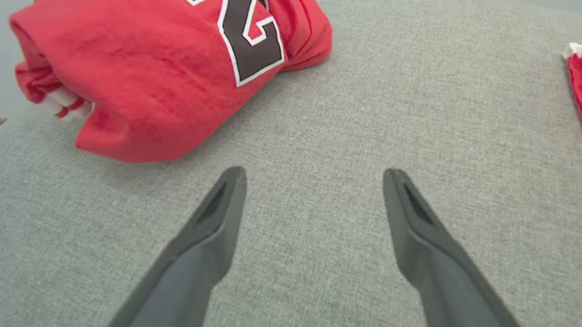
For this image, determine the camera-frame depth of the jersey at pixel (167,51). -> Around 15.9 centimeters
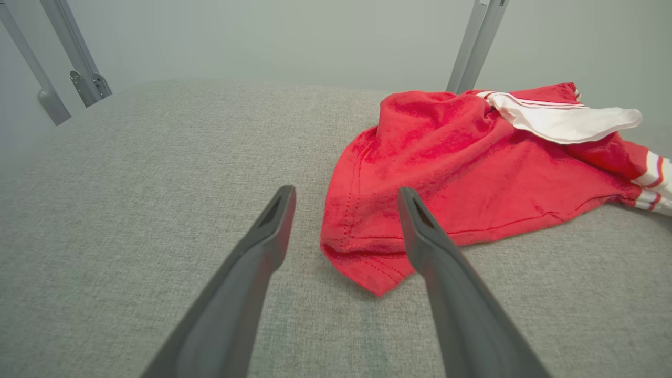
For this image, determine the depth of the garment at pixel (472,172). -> Around 19.6 centimeters
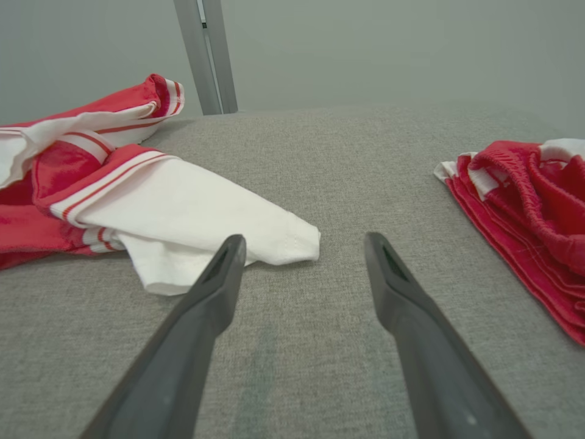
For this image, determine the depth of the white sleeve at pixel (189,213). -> Around 16.3 centimeters
